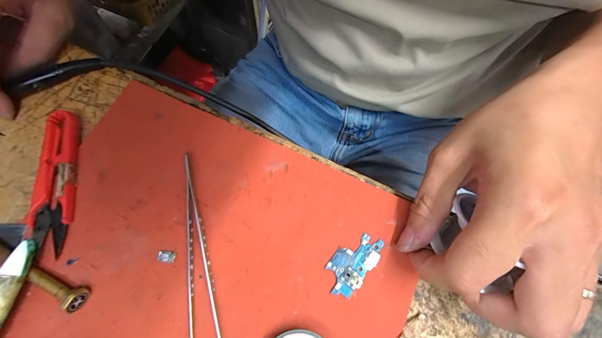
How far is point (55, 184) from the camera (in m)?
0.179
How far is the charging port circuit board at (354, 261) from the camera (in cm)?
17.9
